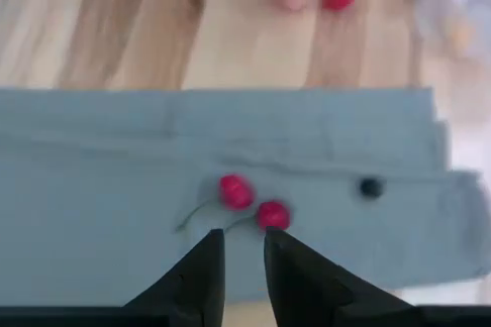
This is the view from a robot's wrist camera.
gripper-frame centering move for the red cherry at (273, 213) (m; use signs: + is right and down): (0.027, 0.032)
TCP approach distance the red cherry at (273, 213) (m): 0.091
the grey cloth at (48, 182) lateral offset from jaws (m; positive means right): -0.104
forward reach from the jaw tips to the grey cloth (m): 0.078
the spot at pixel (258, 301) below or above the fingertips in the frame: below
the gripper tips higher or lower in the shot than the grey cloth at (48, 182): lower
